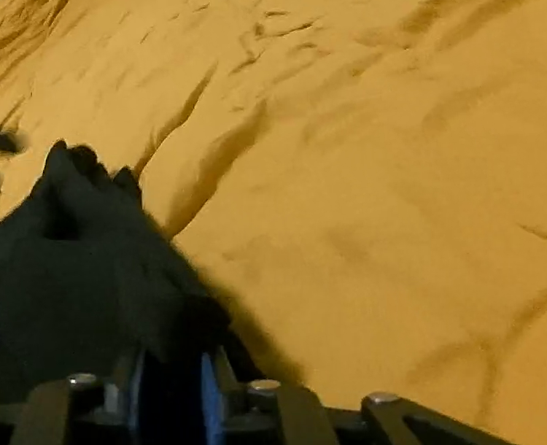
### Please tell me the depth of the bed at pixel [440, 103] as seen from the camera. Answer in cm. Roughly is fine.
25 centimeters.

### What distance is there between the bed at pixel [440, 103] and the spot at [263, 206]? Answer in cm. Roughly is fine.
10 centimeters.

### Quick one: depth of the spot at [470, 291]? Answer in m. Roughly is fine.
0.17 meters.

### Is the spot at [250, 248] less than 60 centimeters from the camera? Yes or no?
Yes.

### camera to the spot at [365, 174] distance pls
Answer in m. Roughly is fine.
0.24 meters.

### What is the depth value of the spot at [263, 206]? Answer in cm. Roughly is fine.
27 centimeters.

